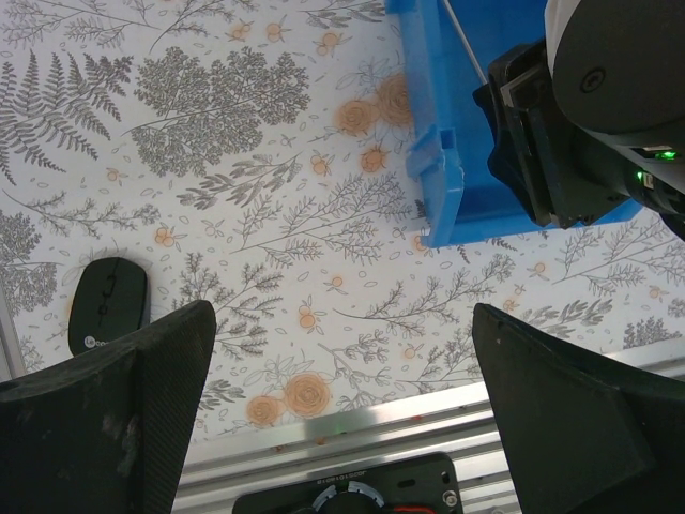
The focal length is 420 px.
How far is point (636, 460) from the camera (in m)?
0.071
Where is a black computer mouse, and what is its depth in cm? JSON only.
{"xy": [110, 310], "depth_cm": 33.5}
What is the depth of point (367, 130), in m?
0.357
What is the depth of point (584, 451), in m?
0.085
